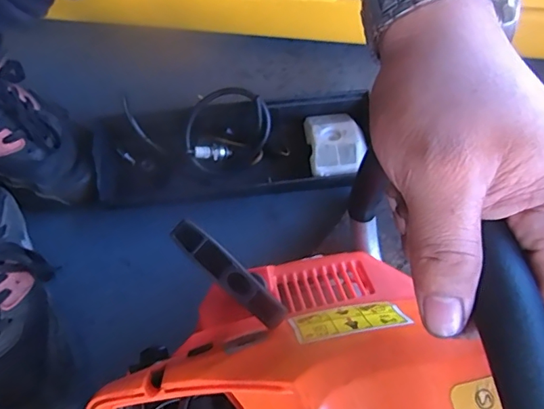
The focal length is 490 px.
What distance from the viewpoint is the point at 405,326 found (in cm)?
24.6

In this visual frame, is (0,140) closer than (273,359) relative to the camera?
No

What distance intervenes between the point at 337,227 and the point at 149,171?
8.18 inches

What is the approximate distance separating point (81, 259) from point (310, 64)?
1.076 ft

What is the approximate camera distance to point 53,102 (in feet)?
1.59

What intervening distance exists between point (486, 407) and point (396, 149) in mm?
135

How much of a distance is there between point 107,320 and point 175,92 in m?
0.26

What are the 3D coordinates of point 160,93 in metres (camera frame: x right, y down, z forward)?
(-0.124, -0.124, 0.542)

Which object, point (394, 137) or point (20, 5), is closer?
point (394, 137)

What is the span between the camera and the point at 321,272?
312mm

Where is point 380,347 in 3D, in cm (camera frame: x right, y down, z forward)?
(5.2, 6.9, 23.4)

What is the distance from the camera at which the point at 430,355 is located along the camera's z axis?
233 millimetres

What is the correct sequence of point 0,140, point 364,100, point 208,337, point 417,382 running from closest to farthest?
point 417,382 → point 208,337 → point 0,140 → point 364,100

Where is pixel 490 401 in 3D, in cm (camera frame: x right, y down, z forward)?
(10.1, 9.1, 22.3)

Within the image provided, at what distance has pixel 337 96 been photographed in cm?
50.2

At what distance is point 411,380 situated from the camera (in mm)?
224

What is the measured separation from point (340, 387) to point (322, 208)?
294 millimetres

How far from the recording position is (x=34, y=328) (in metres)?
0.41

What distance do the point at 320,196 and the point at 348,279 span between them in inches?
7.84

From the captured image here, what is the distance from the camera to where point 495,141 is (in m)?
0.16

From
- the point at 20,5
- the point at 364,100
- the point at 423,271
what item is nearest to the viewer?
the point at 423,271

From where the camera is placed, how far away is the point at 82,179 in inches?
18.89

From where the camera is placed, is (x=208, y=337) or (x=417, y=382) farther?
(x=208, y=337)
